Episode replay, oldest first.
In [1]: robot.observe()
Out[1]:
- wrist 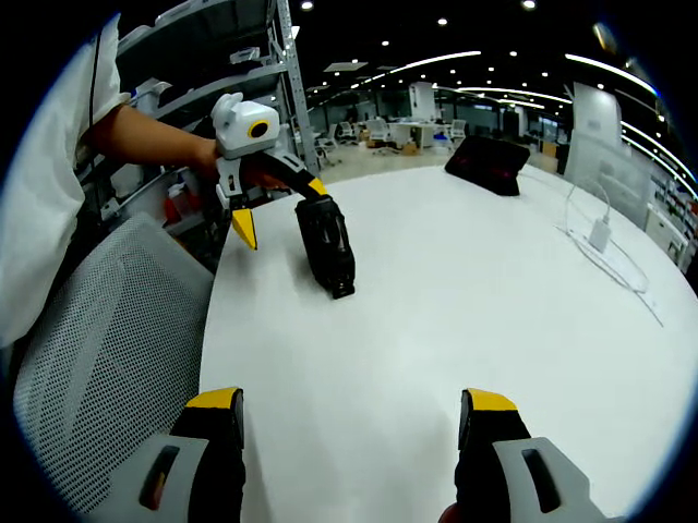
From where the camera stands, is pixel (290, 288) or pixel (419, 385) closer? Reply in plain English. Pixel (419, 385).
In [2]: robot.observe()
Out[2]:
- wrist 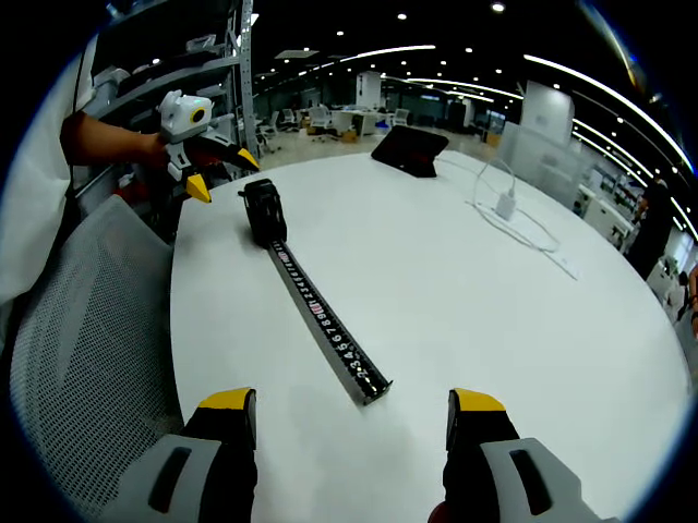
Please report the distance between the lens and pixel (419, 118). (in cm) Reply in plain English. About 453.5 centimetres.
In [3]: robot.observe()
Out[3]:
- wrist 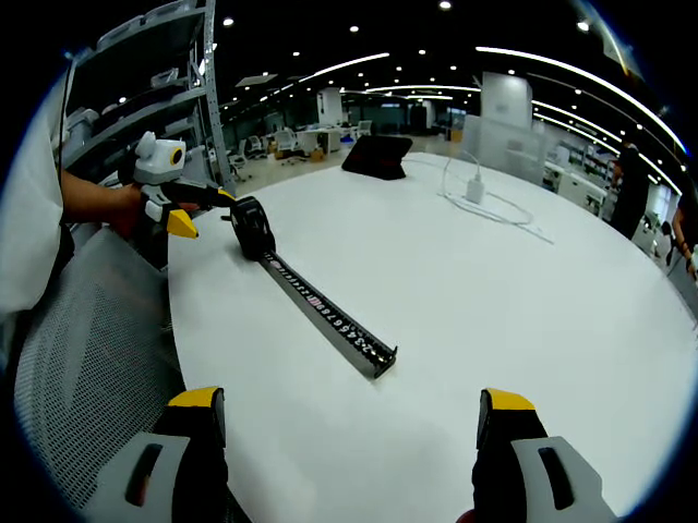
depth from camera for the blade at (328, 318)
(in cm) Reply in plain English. Its depth is about 22.0 centimetres.
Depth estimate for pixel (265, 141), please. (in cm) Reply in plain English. About 452.4 centimetres from the camera.
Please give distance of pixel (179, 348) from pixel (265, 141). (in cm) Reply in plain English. 574.7 centimetres or so.
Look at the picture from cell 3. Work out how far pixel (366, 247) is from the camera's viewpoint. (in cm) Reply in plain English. 33.0 centimetres from the camera.
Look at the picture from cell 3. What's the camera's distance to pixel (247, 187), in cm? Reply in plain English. I'd estimate 297.9 centimetres.
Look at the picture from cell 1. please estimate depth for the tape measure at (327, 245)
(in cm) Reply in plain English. 22.2 centimetres or so.
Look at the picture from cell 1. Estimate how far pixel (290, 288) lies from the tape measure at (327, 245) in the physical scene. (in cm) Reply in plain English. Best guess: 7.5 centimetres.
